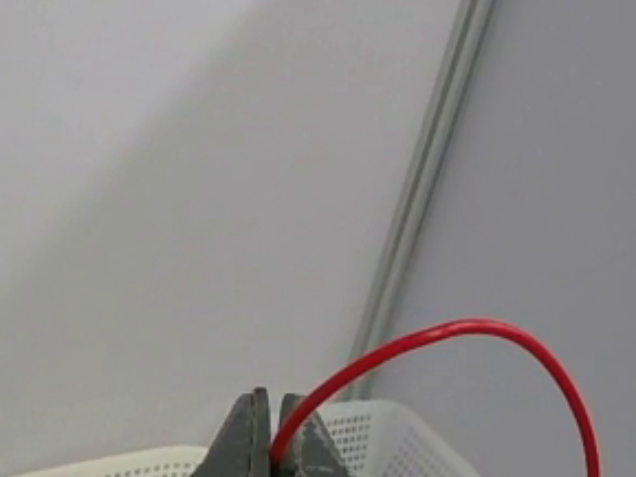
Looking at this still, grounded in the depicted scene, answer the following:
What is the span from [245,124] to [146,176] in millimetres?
112

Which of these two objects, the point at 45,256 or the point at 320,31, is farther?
the point at 320,31

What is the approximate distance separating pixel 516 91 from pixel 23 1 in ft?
1.72

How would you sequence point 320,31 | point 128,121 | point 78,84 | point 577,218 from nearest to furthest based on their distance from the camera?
1. point 78,84
2. point 128,121
3. point 320,31
4. point 577,218

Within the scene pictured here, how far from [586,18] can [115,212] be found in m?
0.49

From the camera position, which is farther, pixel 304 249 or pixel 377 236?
pixel 377 236

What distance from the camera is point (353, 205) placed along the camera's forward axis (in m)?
0.99

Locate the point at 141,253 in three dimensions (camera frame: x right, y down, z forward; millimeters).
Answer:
(-170, 16, 822)

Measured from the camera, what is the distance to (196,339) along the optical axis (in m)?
0.93

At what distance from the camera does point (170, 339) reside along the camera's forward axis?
89.9cm

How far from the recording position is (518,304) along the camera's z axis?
0.96 meters

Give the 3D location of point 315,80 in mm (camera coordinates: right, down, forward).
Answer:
(-3, -155, 869)

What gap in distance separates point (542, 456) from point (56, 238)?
0.57 metres

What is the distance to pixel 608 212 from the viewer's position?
0.87 m

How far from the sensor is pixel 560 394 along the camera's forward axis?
929mm

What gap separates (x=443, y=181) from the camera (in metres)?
1.03

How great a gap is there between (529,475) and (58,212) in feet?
1.95

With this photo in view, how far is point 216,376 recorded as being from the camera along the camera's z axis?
97.7cm

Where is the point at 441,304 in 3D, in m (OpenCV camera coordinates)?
(0.148, 0.081, 1.044)

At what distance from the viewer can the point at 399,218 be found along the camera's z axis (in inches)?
41.34

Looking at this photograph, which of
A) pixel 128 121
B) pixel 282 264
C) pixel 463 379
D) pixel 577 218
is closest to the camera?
pixel 128 121

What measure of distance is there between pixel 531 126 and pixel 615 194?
0.12 m

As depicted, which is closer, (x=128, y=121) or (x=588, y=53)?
(x=128, y=121)
